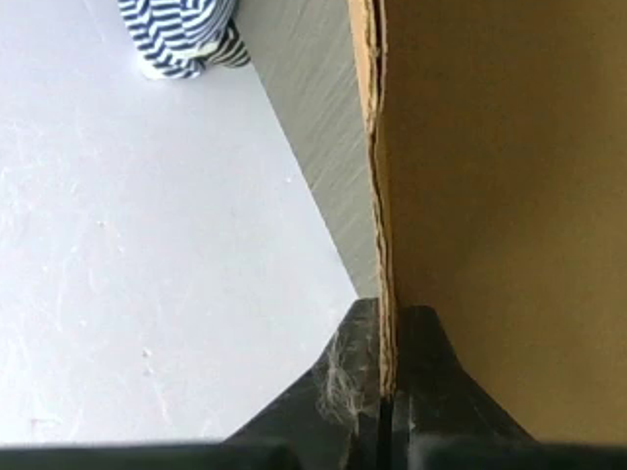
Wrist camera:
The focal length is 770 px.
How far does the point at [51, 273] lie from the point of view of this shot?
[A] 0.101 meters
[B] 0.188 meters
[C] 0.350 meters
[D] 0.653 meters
[D]
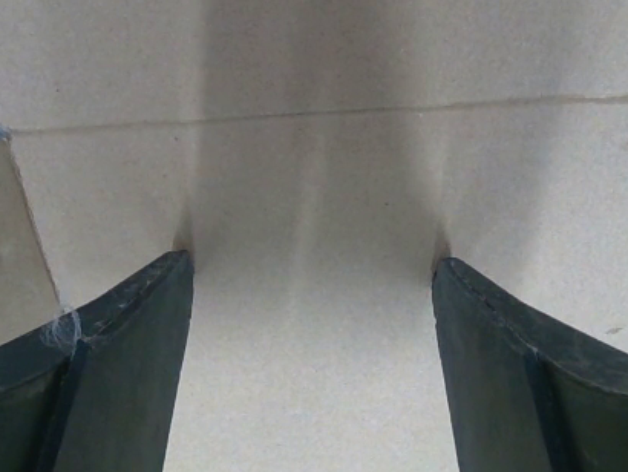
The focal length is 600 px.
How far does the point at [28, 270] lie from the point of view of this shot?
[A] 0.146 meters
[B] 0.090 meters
[A]
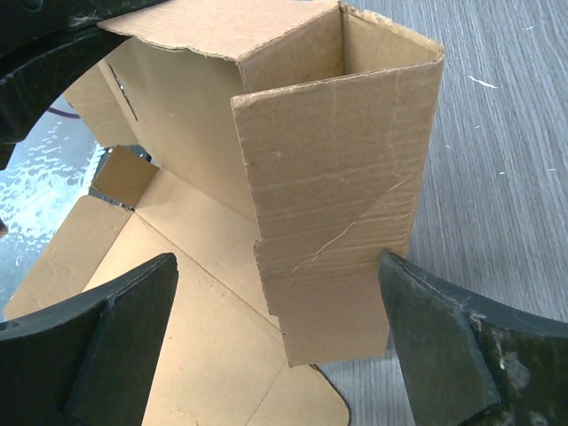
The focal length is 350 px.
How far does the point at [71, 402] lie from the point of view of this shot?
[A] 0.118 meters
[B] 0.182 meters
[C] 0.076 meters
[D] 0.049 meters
[C]
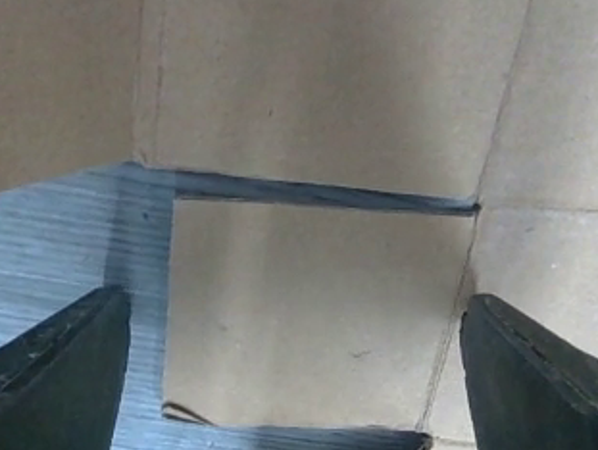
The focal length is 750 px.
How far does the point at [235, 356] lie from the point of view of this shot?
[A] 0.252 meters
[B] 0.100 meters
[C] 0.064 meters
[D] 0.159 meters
[D]
